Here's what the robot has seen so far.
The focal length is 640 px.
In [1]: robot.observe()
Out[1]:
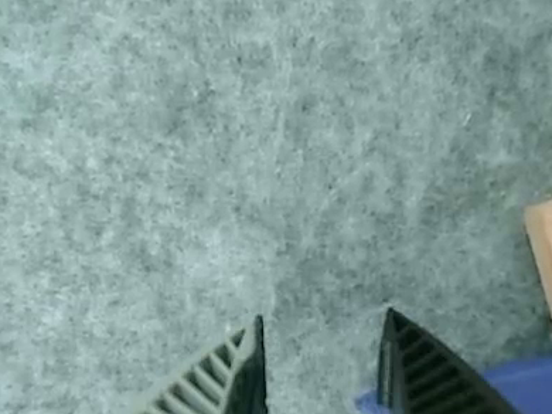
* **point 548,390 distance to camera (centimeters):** 13
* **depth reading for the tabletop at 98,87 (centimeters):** 14
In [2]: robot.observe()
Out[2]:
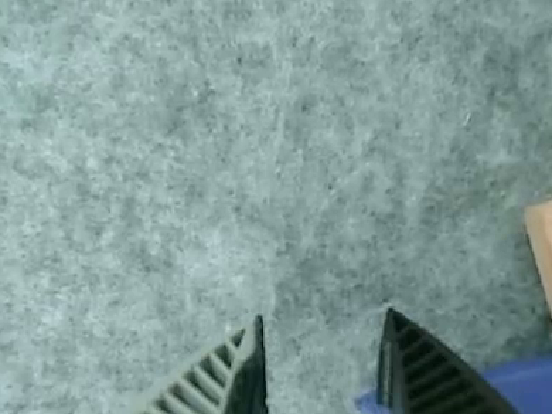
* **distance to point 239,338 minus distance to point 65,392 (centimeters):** -2
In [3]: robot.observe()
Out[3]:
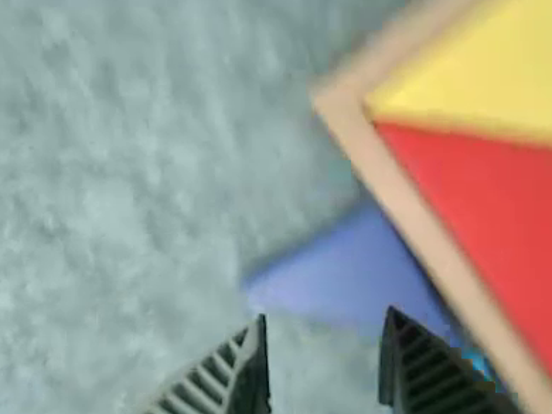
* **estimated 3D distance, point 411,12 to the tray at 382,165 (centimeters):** 4
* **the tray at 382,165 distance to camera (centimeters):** 17
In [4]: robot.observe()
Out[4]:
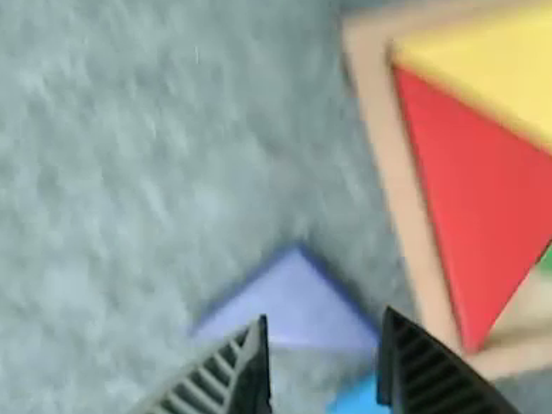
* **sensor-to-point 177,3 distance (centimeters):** 19
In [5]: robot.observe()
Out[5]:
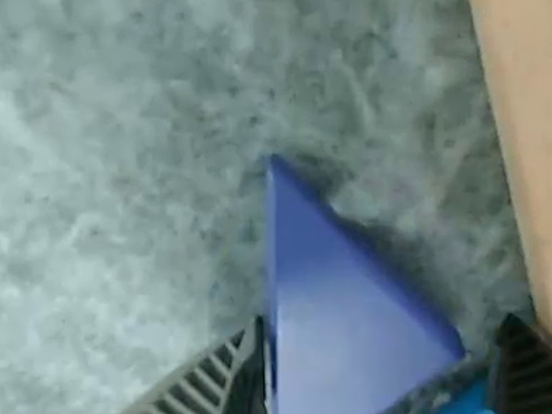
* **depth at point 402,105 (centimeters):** 10
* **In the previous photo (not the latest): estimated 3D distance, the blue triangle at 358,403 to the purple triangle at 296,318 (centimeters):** 3
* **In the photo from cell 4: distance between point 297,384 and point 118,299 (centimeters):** 6
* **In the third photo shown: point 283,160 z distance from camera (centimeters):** 18
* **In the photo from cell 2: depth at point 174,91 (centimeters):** 14
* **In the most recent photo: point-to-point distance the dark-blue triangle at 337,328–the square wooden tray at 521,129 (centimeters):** 4
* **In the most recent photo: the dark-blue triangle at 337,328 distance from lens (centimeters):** 10
